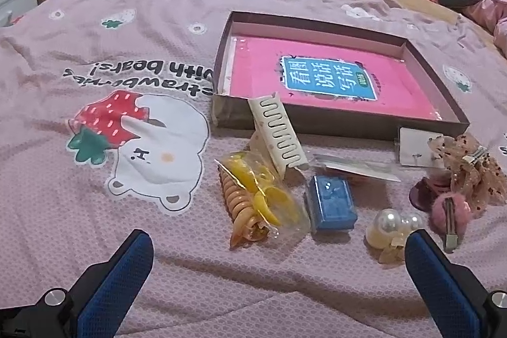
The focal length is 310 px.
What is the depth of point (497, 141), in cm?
36.3
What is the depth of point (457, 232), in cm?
23.0
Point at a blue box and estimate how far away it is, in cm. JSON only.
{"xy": [331, 209], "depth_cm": 22.3}
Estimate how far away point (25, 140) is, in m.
0.236
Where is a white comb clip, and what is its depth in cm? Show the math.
Pixel: (273, 126)
Edges: (260, 97), (291, 166)
Apparent span = √((291 - 260)² + (166 - 97)²) = 76 px
Actual span ≈ 6.6 cm
Depth = focal length · actual span / apparent span = 310 · 6.6 / 76 = 26.9 cm
